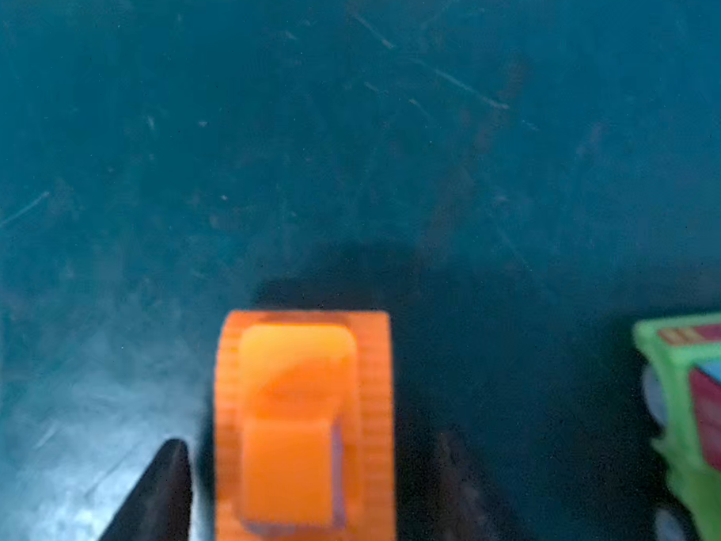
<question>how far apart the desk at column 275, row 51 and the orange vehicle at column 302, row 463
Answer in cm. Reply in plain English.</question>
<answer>Around 7.4 cm, point to point.</answer>
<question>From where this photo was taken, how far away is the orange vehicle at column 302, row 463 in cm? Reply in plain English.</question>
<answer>7.4 cm.</answer>
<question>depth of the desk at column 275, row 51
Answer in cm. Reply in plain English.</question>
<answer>Approximately 10.6 cm.</answer>
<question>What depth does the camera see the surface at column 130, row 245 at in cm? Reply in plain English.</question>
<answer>I'd say 10.7 cm.</answer>
